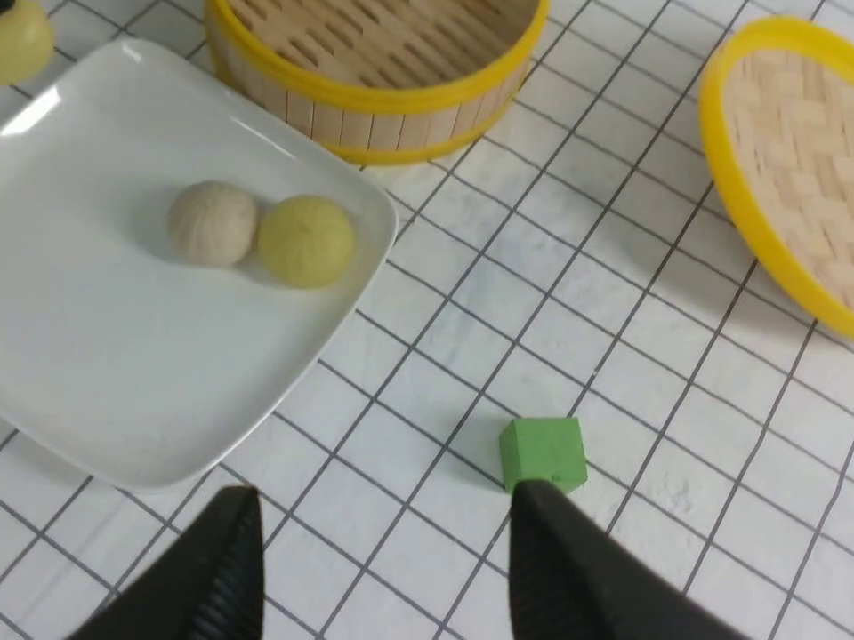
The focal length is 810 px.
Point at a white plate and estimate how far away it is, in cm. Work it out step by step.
Location: (134, 352)
Edge pixels: (1, 415), (249, 102)
Size in the image = √((249 - 1)² + (415 - 102)²) = 399 px
True size ≈ 24.1 cm
Depth = focal length × true size / size in the image = 810 × 24.1 / 399 = 48.9 cm
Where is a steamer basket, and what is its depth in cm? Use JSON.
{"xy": [799, 100], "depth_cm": 52.9}
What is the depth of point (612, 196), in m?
0.53
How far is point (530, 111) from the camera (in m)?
0.56
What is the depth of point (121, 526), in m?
0.42
